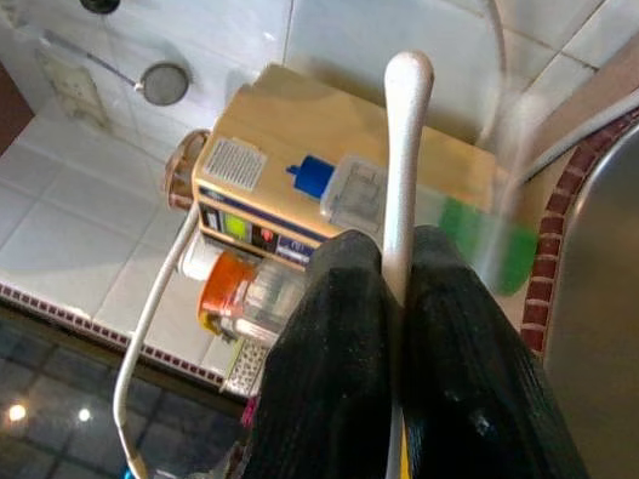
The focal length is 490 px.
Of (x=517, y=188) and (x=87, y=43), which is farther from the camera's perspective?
(x=87, y=43)

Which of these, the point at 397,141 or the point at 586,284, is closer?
the point at 397,141

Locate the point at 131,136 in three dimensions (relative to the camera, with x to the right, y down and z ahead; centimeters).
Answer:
(-33.4, -18.4, 87.0)

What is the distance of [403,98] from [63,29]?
0.729 metres

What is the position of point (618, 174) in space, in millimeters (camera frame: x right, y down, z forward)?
(215, -47, 338)

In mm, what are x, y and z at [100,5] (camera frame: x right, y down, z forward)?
(-245, -262, 539)

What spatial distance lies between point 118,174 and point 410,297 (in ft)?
3.316

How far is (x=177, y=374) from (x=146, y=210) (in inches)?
13.14

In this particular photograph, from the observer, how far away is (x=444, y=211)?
1.202ft

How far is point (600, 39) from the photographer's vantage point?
356 mm

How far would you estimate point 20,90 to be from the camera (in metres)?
0.898

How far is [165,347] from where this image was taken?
968mm

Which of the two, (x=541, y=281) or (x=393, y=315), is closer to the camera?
(x=393, y=315)

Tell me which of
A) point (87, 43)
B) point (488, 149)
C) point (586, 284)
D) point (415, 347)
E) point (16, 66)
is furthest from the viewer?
point (16, 66)

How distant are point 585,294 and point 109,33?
617 mm

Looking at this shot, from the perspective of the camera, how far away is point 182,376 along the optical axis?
0.999 m

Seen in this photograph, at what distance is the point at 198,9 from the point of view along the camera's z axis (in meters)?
0.511

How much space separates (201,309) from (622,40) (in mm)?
458

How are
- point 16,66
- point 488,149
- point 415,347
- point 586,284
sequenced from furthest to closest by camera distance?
point 16,66 → point 488,149 → point 586,284 → point 415,347

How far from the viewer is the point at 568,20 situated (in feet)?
1.161

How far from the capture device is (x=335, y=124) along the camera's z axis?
454mm

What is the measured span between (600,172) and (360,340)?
0.351 meters

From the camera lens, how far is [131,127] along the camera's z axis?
2.749 ft
